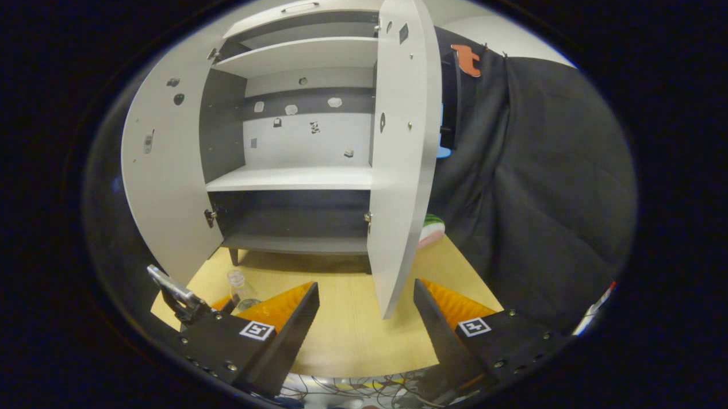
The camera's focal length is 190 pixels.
(1) At what distance from the camera does the surface at (399, 320) appear? Use cm.
Solution: About 39.7 centimetres.
(2) what's the real distance the surface at (330, 300) to the table at (351, 336)
Use cm. If something is missing from the image, reply "N/A".
Solution: About 14.3 centimetres.
